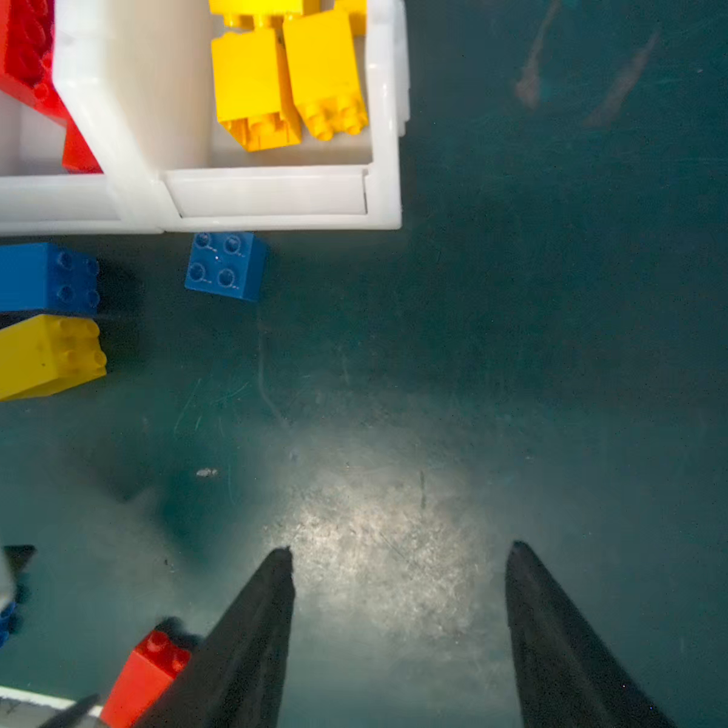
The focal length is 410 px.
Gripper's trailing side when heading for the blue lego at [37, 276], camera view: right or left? right
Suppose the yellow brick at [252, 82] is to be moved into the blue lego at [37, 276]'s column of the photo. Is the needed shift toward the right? no
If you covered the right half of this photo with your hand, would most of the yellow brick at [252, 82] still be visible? yes
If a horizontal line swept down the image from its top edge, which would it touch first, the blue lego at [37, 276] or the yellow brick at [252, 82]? the yellow brick
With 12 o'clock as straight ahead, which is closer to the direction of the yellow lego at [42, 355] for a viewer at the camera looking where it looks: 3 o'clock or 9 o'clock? 9 o'clock
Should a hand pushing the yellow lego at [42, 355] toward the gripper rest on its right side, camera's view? no
